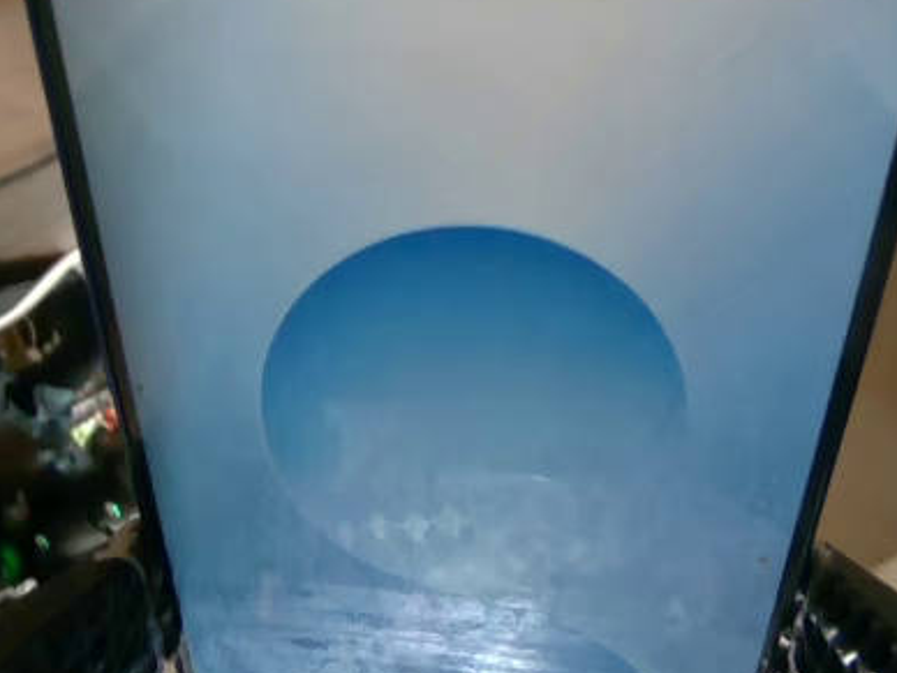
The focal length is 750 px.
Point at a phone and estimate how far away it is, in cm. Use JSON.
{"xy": [488, 137], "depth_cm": 6.8}
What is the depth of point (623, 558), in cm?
8.9
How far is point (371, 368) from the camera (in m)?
0.08
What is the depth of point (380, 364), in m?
0.08
